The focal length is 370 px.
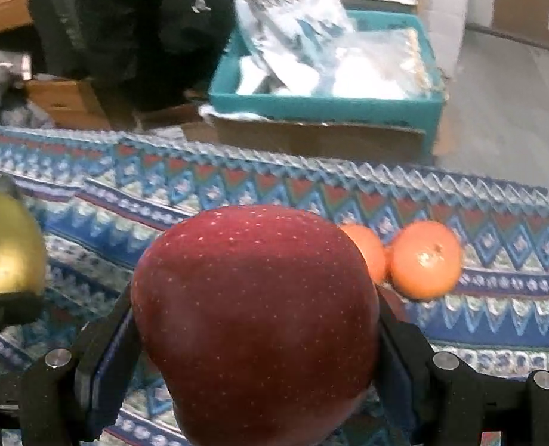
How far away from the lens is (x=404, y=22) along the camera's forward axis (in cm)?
60.1

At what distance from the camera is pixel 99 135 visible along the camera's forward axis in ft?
1.501

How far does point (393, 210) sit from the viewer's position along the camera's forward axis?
35.1 centimetres

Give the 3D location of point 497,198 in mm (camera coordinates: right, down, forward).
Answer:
(232, -20, 330)

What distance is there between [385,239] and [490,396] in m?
0.282

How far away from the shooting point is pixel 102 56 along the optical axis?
592 millimetres

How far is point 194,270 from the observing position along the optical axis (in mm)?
79

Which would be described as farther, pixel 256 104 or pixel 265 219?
pixel 256 104

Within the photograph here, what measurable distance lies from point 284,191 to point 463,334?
222mm

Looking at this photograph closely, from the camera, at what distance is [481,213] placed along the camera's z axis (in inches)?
13.03

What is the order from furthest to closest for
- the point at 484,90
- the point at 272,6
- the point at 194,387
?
the point at 484,90, the point at 272,6, the point at 194,387

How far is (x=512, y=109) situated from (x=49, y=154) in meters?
1.230

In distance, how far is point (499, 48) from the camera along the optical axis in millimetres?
1169

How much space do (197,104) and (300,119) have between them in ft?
1.620

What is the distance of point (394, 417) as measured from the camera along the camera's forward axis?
7.6 cm

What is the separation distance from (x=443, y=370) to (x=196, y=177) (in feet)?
1.172

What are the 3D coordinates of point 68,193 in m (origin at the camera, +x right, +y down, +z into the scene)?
(-0.262, -0.034, 0.417)

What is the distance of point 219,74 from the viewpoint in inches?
21.50

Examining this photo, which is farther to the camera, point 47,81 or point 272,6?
point 47,81

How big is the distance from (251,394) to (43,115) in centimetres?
122.0

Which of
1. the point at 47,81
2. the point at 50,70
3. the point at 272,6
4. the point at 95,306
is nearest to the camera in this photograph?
the point at 95,306

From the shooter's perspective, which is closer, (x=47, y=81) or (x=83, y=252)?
(x=83, y=252)

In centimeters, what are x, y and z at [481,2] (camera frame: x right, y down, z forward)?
(88.8, -89.4, 115.6)
